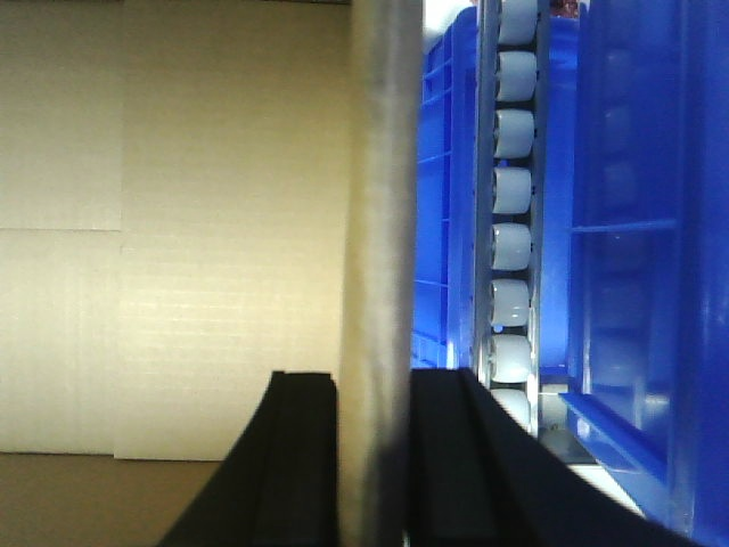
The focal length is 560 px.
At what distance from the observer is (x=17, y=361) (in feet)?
1.04

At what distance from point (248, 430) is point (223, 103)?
0.824 ft

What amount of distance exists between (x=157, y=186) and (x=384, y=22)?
0.26 metres

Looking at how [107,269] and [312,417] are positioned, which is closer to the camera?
[312,417]

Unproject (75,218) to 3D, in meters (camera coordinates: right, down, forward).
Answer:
(-0.159, -0.020, 0.314)

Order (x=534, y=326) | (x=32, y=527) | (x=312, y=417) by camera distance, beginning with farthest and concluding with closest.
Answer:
(x=534, y=326) → (x=32, y=527) → (x=312, y=417)

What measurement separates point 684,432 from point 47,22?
0.36 meters

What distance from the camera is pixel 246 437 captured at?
9.1 centimetres

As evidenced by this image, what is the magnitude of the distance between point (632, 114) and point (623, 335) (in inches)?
4.20

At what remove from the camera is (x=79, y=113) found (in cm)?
31.3

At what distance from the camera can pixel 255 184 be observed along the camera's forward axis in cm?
31.0

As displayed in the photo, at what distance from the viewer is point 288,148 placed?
309 mm

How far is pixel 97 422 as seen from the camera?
0.32 metres

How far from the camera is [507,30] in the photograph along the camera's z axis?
1.188 feet

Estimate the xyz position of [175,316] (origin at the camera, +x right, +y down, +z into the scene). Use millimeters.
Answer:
(-103, 34, 311)

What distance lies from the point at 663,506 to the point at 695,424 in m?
0.04

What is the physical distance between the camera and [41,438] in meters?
0.32

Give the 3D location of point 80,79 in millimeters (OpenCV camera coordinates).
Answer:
(-156, -97, 313)

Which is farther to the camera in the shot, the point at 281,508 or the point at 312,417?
the point at 312,417

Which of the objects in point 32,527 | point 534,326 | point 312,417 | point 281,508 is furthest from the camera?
point 534,326

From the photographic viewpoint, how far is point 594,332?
1.036 feet

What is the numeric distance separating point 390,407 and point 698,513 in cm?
17.5

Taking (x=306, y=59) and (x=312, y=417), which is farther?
(x=306, y=59)
